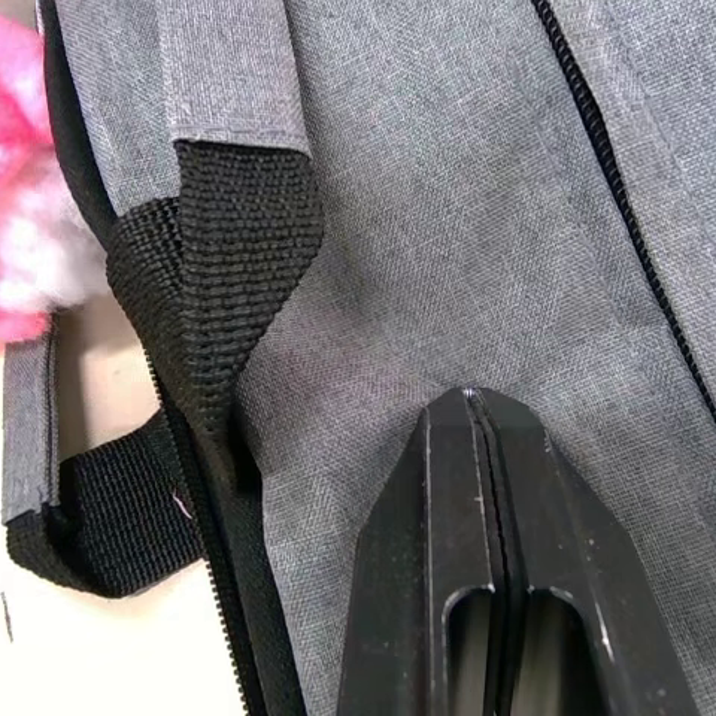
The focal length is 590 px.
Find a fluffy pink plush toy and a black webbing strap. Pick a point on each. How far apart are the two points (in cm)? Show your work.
Fluffy pink plush toy: pixel (21, 257), depth ≈ 12.0 cm
Black webbing strap: pixel (117, 533), depth ≈ 11.4 cm
Offset in the image plane ≈ 6.0 cm
Depth offset = 12.0 − 11.4 = 0.6 cm
Straight-line distance = √(offset in the image plane² + depth offset²) = √(6.0² + 0.6²) = 6.0 cm
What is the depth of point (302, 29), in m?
0.105
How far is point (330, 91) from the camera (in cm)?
10.3
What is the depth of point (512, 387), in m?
0.098
